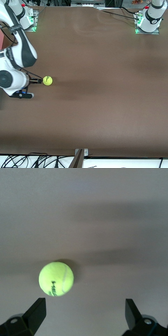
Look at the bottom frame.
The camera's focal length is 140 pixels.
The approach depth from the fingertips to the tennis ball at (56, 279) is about 8.0 centimetres.
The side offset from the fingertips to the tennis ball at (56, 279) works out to 5.9 centimetres left.
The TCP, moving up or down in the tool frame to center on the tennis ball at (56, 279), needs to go 0.3 centimetres up.
